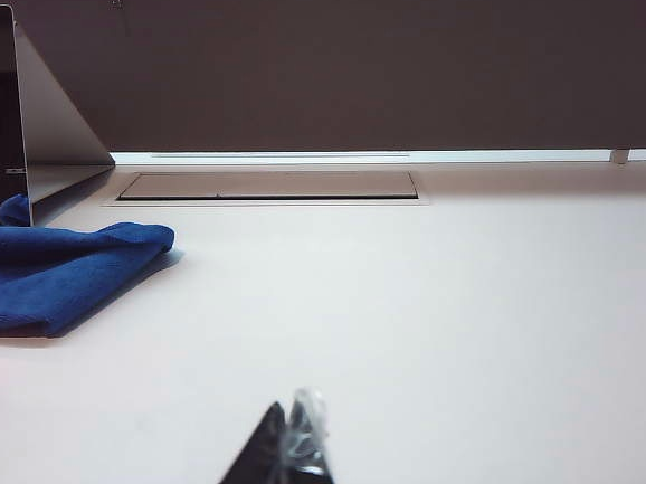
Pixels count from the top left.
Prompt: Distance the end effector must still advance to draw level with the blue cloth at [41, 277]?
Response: About 0.263 metres

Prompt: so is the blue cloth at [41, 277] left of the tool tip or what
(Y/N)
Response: Y

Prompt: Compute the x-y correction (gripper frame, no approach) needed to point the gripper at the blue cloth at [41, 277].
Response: 0.239 metres left / 0.182 metres down

